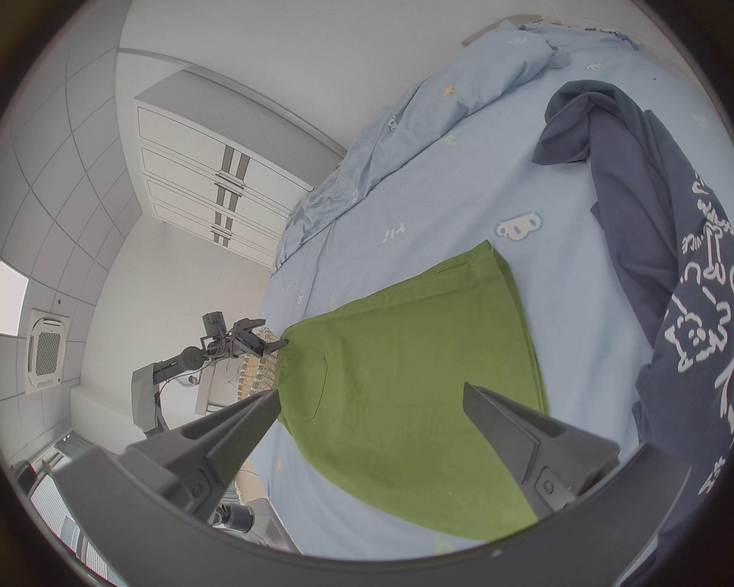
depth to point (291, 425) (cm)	29.3
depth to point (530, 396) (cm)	12.0
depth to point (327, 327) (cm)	34.1
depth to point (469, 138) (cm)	28.1
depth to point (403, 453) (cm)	17.0
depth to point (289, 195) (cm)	128.5
